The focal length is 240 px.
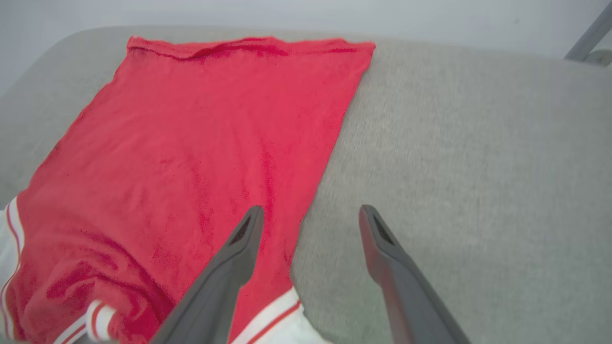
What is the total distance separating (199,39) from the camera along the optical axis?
0.363m

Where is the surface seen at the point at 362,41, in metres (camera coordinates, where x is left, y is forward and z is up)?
(-0.077, 0.307, 0.172)

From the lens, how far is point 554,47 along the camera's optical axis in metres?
0.365

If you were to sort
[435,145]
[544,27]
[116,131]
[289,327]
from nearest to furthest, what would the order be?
1. [289,327]
2. [435,145]
3. [116,131]
4. [544,27]

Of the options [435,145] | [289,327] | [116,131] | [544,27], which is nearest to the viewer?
[289,327]

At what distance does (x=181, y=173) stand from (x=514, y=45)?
544mm

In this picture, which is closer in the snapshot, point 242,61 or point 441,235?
point 441,235

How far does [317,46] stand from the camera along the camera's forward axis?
314 millimetres

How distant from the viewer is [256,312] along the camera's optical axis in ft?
0.539

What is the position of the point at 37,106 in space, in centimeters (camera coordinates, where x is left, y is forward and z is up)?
(42.1, 35.4, 10.4)

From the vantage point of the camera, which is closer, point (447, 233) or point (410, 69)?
point (447, 233)

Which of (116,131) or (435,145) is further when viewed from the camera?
(116,131)

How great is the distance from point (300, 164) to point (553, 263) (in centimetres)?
21.4

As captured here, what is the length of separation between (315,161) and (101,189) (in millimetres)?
219

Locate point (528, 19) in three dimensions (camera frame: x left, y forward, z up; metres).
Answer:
(-0.348, 0.345, 0.237)

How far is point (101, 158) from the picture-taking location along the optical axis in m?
0.260

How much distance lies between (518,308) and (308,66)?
30.6cm

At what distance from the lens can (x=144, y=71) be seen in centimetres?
34.2

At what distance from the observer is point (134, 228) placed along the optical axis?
8.36 inches

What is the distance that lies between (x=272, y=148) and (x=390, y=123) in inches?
4.80

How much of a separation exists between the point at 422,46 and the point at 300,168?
8.82 inches

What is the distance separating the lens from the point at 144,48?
0.365 meters

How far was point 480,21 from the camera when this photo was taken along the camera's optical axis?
37.1cm
